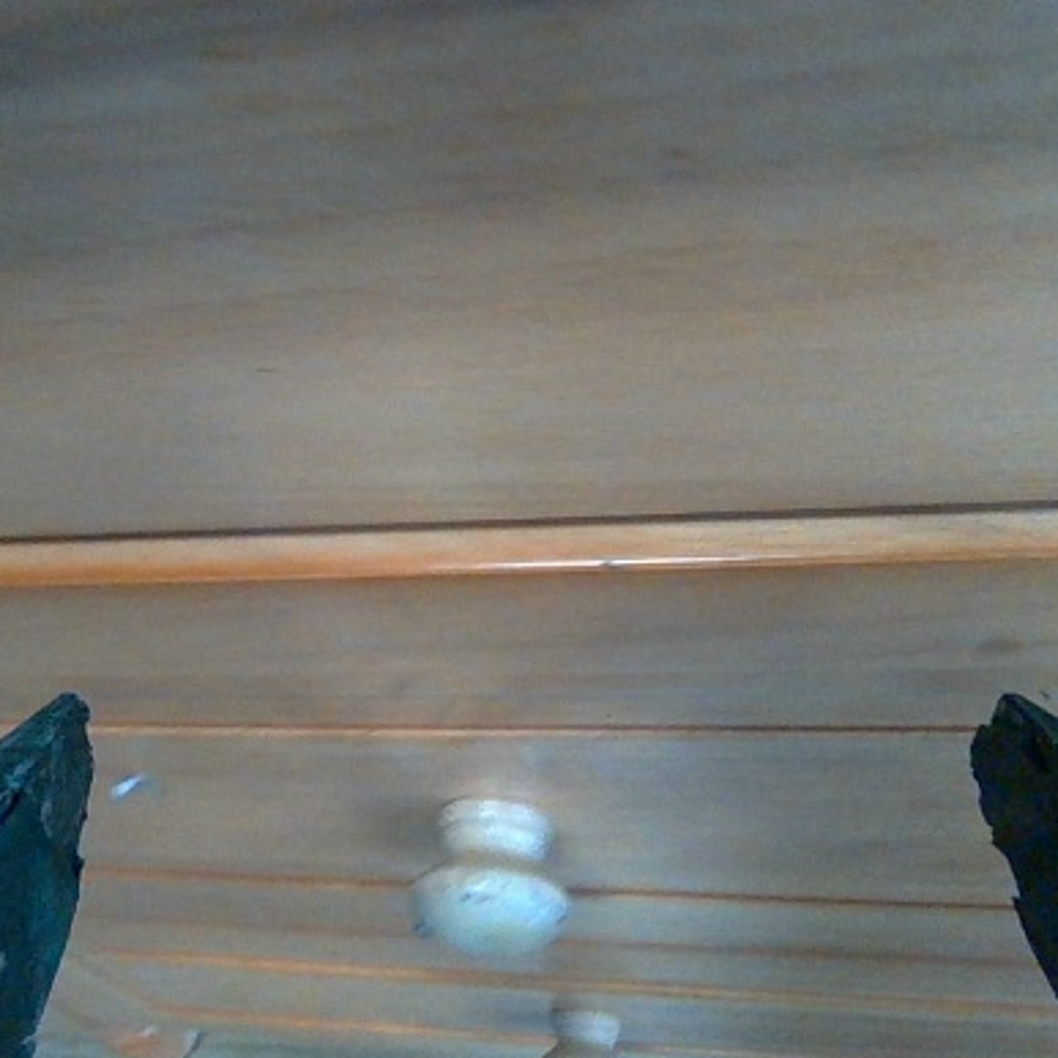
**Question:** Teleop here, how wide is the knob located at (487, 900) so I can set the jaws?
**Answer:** ~19 mm.

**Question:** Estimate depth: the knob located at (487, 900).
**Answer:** ~159 mm.

